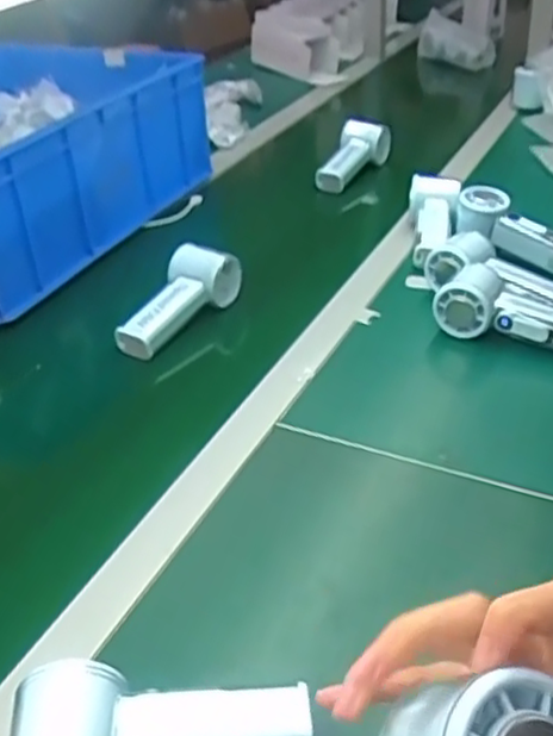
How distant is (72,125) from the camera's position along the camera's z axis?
90.5 cm

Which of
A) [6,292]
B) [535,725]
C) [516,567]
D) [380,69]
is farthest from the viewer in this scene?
[380,69]

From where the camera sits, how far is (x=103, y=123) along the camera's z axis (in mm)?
956

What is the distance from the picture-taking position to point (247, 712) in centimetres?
41.6

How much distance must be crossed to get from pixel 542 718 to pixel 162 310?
24.37 inches

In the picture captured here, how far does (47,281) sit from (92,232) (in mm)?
95

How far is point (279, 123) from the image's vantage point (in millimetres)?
1453

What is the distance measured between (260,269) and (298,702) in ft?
3.272

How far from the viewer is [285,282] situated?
136.6cm

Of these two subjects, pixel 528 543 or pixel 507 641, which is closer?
pixel 507 641

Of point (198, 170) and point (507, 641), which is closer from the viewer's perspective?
point (507, 641)

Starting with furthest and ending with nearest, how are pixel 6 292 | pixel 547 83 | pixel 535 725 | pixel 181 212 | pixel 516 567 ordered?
pixel 547 83, pixel 181 212, pixel 6 292, pixel 516 567, pixel 535 725

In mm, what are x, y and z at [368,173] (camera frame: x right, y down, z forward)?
(145, -304, 1239)

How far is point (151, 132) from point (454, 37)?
1.022m

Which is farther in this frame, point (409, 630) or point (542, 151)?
point (542, 151)

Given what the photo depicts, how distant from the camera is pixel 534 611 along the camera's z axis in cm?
24.7

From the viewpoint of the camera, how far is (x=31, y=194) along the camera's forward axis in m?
0.846

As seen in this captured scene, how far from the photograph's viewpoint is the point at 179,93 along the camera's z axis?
1104 mm

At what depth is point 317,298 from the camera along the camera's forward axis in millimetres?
1402

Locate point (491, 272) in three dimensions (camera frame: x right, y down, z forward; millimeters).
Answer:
(214, -96, 778)

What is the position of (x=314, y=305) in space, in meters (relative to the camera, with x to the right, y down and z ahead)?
(0.068, -0.111, 1.412)

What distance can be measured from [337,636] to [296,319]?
96.6 centimetres

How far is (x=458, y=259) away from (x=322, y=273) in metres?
0.567
